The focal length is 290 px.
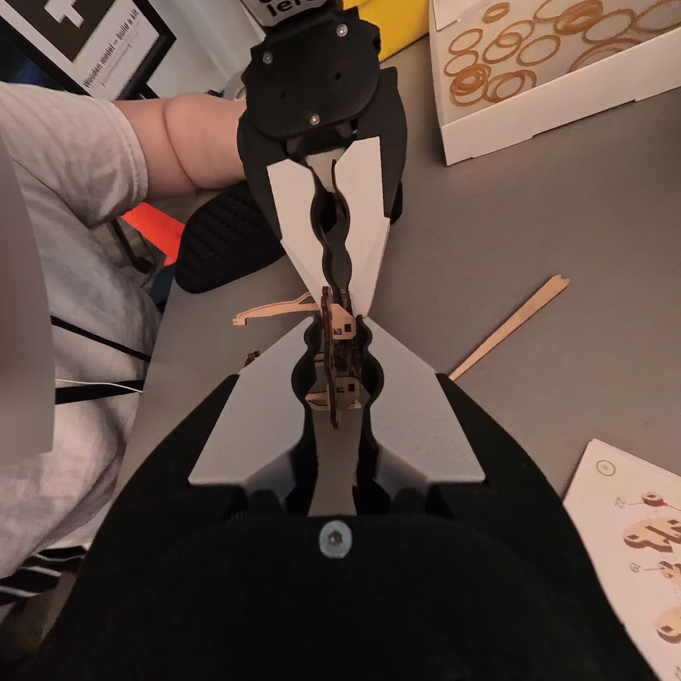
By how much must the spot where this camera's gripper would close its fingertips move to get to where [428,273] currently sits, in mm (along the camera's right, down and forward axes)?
(65, -34, 51)

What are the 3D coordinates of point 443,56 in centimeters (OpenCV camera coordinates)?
(9.7, -26.8, 26.9)

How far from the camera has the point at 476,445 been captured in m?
0.07

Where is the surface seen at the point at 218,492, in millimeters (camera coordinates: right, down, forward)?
(-26, 33, 62)

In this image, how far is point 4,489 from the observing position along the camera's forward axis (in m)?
0.22

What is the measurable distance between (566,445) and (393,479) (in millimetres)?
120

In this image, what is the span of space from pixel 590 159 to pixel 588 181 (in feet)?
0.06

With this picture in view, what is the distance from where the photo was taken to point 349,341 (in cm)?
15.4

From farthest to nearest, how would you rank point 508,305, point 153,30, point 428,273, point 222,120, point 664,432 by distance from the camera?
point 153,30, point 222,120, point 428,273, point 508,305, point 664,432

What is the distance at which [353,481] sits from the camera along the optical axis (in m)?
0.18

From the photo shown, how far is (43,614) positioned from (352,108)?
2.42 meters

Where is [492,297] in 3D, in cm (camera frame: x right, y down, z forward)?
(9.5, -2.7, 17.8)

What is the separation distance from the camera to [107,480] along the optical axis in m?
0.29

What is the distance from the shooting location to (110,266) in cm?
32.3

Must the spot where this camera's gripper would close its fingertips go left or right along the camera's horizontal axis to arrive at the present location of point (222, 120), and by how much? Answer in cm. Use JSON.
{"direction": "left", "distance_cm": 11.8}

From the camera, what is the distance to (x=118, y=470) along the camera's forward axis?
302 millimetres

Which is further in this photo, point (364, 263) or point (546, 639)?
point (364, 263)

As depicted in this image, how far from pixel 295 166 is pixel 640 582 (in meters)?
0.24

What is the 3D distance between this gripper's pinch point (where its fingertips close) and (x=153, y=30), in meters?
0.86

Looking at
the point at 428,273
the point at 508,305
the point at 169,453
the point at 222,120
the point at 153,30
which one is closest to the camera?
the point at 169,453

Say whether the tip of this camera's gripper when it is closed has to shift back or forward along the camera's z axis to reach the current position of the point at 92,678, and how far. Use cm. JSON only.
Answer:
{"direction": "back", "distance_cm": 11.6}

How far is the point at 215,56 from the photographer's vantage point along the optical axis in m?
1.91

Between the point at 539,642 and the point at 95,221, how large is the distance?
47.0cm

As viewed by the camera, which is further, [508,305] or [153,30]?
[153,30]

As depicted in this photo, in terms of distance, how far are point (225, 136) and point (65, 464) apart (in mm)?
343

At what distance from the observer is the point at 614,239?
158mm

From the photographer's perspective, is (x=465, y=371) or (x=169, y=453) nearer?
(x=169, y=453)
